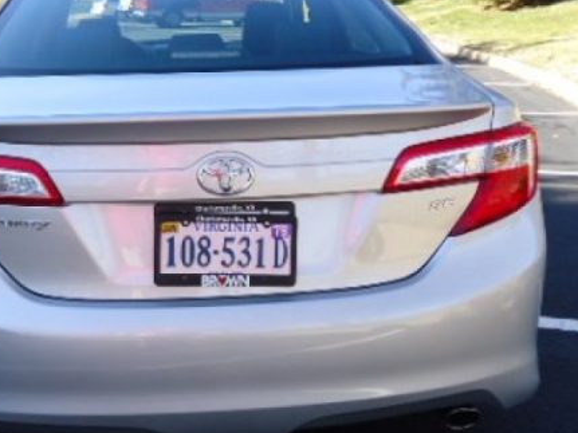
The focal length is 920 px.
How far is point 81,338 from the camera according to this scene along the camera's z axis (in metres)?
2.16

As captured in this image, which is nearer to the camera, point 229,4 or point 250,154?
point 250,154

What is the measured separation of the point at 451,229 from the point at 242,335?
1.97ft

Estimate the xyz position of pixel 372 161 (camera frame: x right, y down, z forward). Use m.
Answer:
(0.20, -0.13, 2.25)

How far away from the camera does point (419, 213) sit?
2.31m

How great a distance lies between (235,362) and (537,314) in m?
0.86

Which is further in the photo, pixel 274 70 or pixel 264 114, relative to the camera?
pixel 274 70

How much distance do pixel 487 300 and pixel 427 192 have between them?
1.04 feet

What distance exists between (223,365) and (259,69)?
0.97 meters

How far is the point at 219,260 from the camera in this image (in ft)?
7.32

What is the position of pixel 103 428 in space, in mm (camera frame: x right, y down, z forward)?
(-450, 515, 2225)

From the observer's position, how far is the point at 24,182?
85.8 inches

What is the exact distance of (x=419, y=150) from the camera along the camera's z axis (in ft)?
7.57

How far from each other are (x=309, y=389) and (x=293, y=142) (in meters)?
0.60

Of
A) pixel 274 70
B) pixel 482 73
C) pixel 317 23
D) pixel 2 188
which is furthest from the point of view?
pixel 482 73

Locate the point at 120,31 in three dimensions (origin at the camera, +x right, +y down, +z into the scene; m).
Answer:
(-0.57, -0.63, 3.09)

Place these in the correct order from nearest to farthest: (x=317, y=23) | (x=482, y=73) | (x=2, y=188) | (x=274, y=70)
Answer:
1. (x=2, y=188)
2. (x=274, y=70)
3. (x=317, y=23)
4. (x=482, y=73)

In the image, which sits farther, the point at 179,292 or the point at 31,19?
the point at 31,19

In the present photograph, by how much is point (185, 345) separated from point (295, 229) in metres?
0.38

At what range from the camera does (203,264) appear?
2222mm

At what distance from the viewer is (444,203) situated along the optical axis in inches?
92.2

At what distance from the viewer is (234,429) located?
227 cm

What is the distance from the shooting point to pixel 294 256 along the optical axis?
2.25 metres
